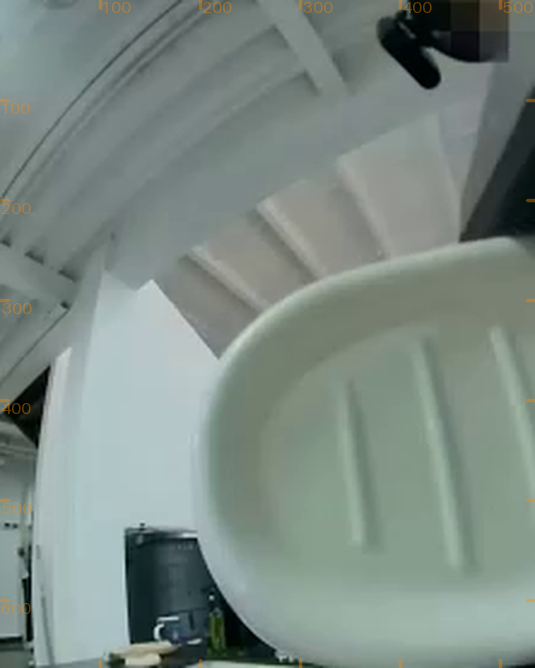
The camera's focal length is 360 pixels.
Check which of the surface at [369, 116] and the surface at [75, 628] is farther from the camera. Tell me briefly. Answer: The farther one is the surface at [369, 116].
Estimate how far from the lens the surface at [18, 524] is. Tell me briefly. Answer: About 392 cm.
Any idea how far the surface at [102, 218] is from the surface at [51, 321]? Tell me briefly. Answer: Somewhere around 80 cm.
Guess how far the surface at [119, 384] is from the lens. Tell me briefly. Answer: Somewhere near 181 cm.
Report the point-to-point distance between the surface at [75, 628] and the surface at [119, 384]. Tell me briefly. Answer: It's about 116 cm.
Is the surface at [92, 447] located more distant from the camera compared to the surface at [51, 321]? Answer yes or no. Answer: No
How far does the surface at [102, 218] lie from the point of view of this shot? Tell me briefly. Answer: Roughly 209 cm from the viewpoint.
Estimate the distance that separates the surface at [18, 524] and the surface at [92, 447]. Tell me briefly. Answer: They're about 403 cm apart.
